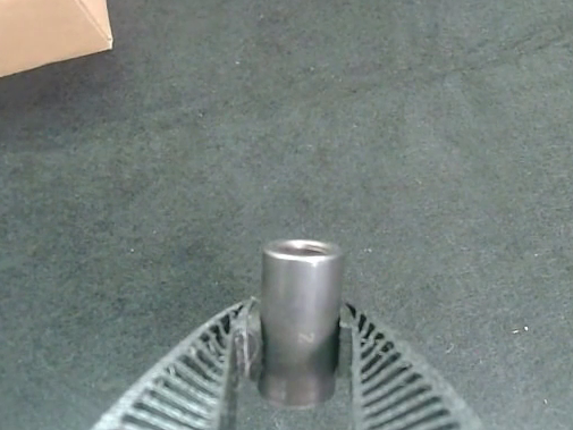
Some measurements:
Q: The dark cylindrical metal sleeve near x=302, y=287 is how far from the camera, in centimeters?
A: Depth: 11.5 cm.
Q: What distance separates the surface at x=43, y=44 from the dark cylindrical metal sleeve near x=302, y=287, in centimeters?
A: Approximately 17.5 cm.
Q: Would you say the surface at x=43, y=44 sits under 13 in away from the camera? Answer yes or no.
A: Yes
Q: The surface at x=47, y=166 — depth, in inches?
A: I'd say 8.7 in.
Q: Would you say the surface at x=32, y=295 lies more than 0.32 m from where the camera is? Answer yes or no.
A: No
